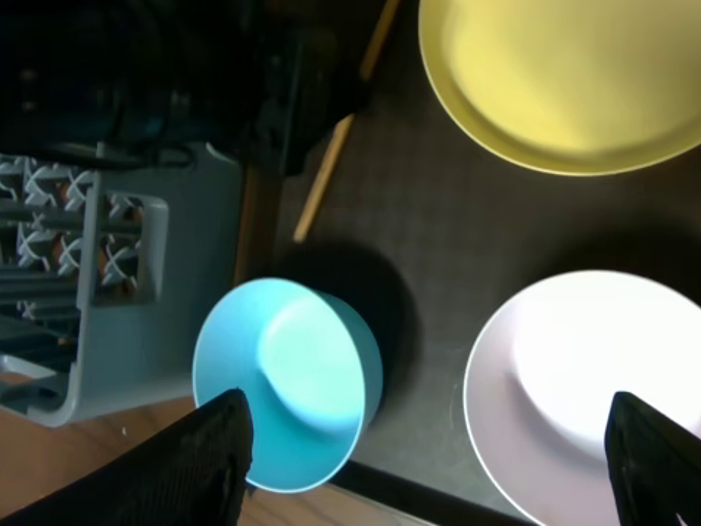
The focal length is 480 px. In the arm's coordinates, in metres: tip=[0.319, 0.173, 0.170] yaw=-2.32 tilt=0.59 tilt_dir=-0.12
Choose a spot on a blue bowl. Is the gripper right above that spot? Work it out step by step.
Blue bowl: at (287, 348)
Going straight down, the gripper lands at: (542, 337)
Offset right in the picture ≈ -0.164 m
Offset up in the picture ≈ -0.016 m
Picture right, in the arm's axes = (cos(yaw), sin(yaw)) = (cos(-2.32), sin(-2.32)) = (-0.681, -0.732)
Picture up, in the arm's axes = (-sin(yaw), cos(yaw)) = (0.732, -0.681)
Move = offset right × picture right + offset up × picture up = -0.164 × (-0.681, -0.732) + (-0.016) × (0.732, -0.681) = (0.100, 0.131) m
New position = tip + move = (0.319, 0.173) + (0.100, 0.131) = (0.419, 0.304) m
Length of the move = √(0.100² + 0.131²) = 0.165 m
Lined up (within 0.02 m)? 0.165 ≥ 0.02, so no
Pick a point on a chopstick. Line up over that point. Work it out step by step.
Chopstick: at (370, 67)
Going straight down, the gripper lands at: (542, 337)
Offset right in the picture ≈ -0.105 m
Offset up in the picture ≈ 0.163 m
Picture right, in the arm's axes = (cos(yaw), sin(yaw)) = (cos(-2.32), sin(-2.32)) = (-0.681, -0.732)
Picture up, in the arm's axes = (-sin(yaw), cos(yaw)) = (0.732, -0.681)
Move = offset right × picture right + offset up × picture up = -0.105 × (-0.681, -0.732) + 0.163 × (0.732, -0.681) = (0.191, -0.034) m
New position = tip + move = (0.319, 0.173) + (0.191, -0.034) = (0.510, 0.139) m
Length of the move = √(0.191² + (-0.034)²) = 0.194 m
Lined up before the move (within 0.02 m)? 0.194 ≥ 0.02, so no
